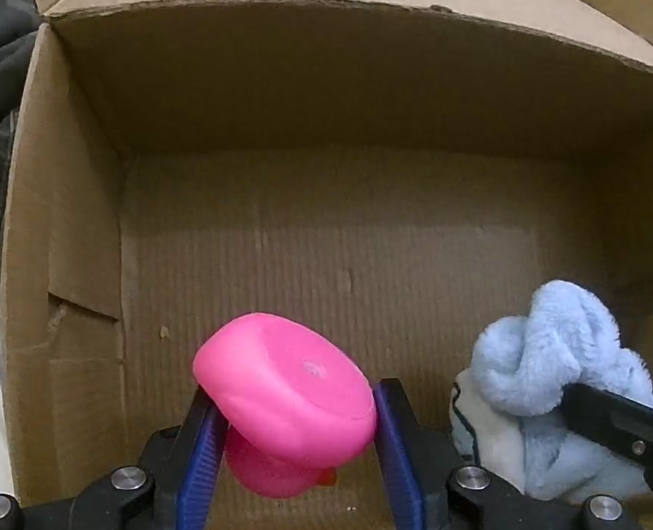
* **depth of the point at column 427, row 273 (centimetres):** 22
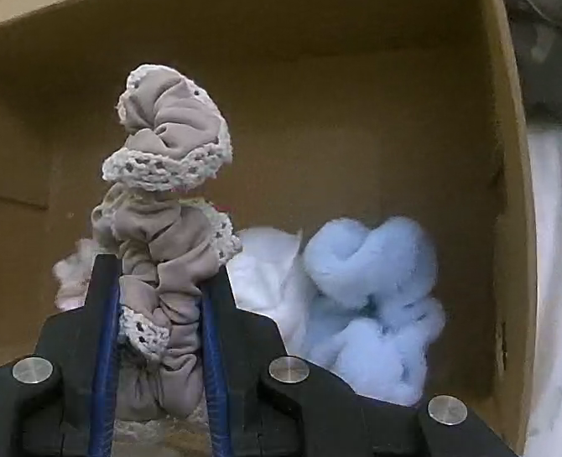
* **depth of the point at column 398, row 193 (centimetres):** 25
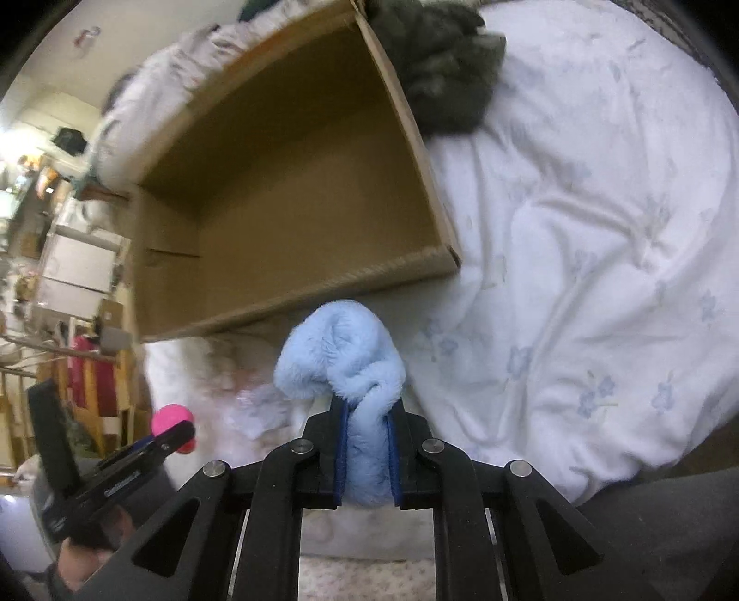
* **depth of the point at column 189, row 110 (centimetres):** 28
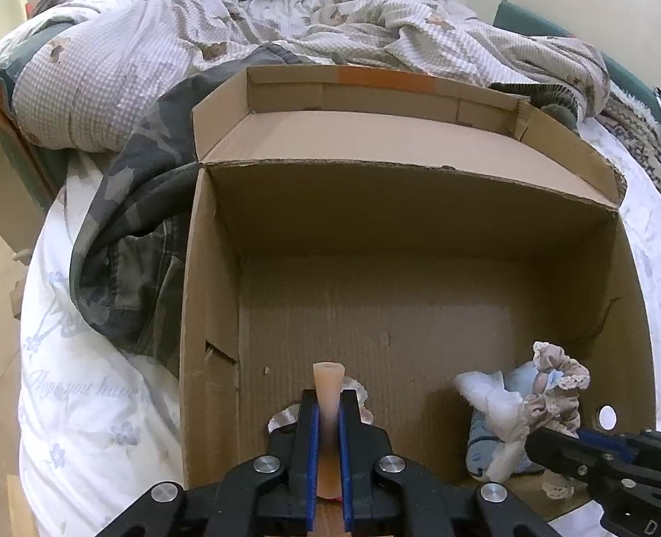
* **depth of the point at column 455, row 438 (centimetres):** 20
